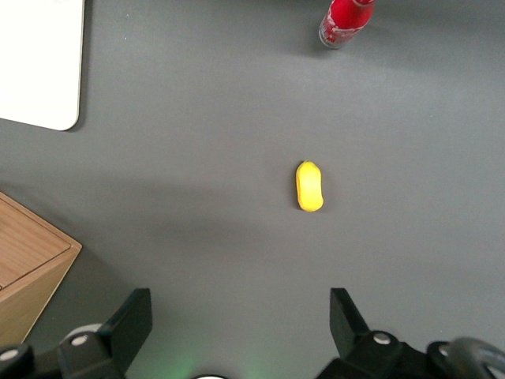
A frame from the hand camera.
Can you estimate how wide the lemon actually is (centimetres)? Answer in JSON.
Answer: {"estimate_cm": 4.2}
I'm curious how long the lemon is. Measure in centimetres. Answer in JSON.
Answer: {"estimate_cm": 8.6}
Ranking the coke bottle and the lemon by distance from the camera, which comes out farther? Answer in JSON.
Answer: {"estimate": "lemon"}
